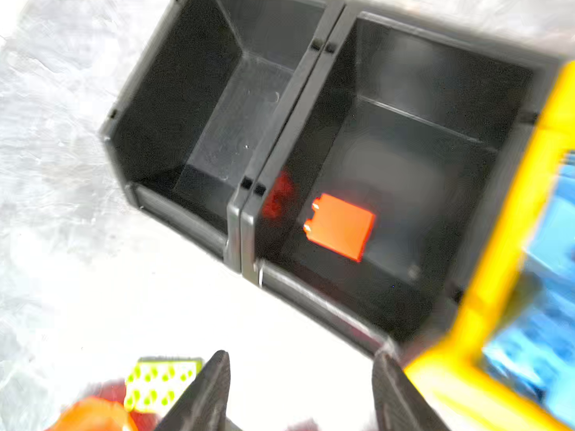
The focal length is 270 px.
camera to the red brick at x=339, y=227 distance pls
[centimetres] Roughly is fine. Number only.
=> 18
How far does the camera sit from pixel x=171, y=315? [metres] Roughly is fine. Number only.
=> 0.24
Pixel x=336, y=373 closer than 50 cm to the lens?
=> Yes
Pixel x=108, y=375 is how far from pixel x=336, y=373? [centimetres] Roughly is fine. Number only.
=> 20
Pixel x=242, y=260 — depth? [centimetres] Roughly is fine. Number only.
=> 18
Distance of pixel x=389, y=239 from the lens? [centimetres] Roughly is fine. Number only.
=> 20
